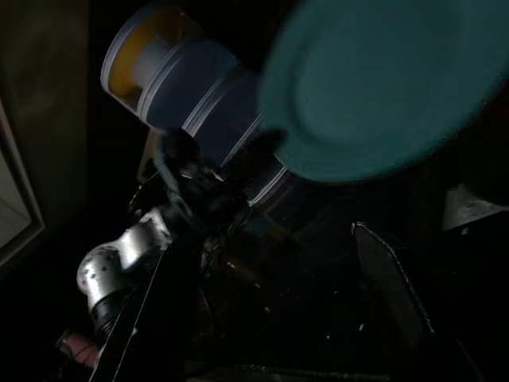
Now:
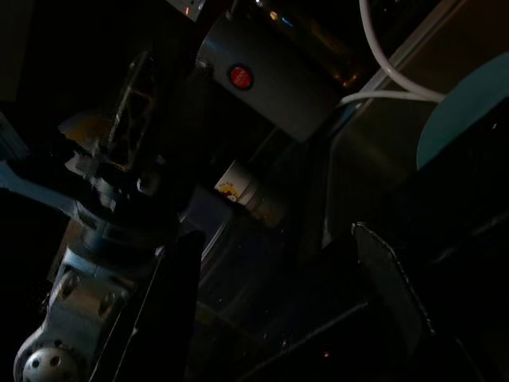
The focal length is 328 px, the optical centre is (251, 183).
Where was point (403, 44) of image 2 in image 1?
out of view
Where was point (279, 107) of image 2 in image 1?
out of view
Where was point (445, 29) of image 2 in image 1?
out of view
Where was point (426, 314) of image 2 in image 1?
on the gripper
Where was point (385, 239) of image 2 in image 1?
on the gripper
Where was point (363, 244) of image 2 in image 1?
on the gripper
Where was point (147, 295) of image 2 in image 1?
on the gripper
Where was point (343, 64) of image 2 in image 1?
out of view
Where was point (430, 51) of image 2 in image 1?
out of view
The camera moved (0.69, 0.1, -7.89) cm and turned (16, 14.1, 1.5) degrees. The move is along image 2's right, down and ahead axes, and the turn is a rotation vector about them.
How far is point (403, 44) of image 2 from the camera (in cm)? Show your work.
Match in image 1: out of view, so can't triangulate
Estimated depth ~ 49.3 cm
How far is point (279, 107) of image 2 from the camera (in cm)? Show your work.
Match in image 1: out of view, so can't triangulate
Estimated depth ~ 53.3 cm
